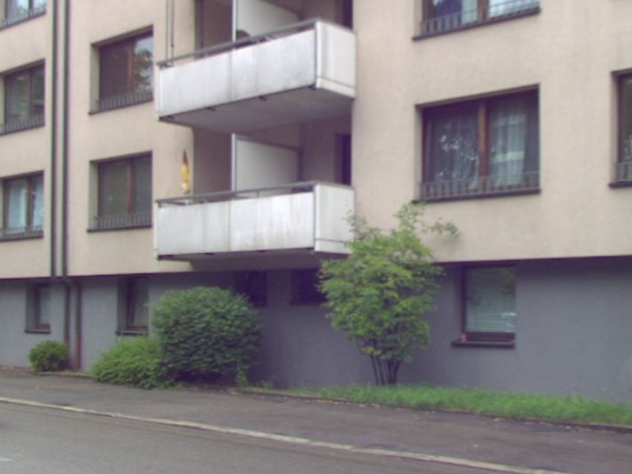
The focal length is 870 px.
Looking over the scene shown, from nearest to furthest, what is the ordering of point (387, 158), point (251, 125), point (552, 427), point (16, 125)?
point (552, 427)
point (387, 158)
point (251, 125)
point (16, 125)

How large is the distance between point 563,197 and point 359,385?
515cm

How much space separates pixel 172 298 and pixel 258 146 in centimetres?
348

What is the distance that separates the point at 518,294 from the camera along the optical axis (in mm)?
14094

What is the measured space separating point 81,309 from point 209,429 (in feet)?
35.0

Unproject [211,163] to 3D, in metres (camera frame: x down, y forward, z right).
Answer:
(-1.53, 19.09, -2.22)

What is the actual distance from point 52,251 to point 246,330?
7.69 m

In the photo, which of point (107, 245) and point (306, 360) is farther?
point (107, 245)

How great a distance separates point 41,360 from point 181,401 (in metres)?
7.42

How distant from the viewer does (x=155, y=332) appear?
65.0ft

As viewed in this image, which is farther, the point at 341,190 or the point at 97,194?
the point at 97,194

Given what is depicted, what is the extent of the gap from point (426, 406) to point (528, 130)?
15.3ft

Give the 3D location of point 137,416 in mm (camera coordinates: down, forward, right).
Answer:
(2697, 13510, -2756)

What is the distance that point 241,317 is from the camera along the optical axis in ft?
53.2

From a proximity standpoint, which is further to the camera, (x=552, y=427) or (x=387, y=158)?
(x=387, y=158)

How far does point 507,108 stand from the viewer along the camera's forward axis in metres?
14.5

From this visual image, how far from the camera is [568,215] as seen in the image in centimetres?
1300

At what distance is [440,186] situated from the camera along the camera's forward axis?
49.7 ft

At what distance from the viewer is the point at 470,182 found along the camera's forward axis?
1469 cm

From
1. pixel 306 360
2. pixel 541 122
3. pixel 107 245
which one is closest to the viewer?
pixel 541 122

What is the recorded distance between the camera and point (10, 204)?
24.3 meters

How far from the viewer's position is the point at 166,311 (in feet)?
57.0

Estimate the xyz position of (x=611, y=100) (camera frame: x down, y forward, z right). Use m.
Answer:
(-1.93, 12.71, 4.31)
